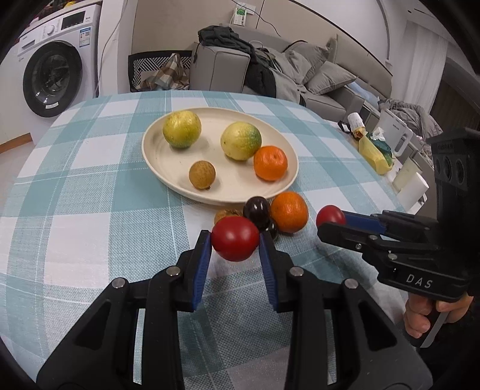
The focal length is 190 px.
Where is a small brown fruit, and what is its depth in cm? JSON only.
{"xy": [202, 171], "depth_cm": 17.6}
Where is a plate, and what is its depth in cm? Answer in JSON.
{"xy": [237, 183], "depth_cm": 21.0}
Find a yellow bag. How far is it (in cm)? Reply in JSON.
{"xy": [367, 149], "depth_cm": 52.4}
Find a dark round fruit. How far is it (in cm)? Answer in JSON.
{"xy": [255, 209], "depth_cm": 14.3}
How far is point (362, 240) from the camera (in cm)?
11.3
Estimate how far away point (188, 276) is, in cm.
7.7
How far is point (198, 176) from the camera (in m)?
0.176
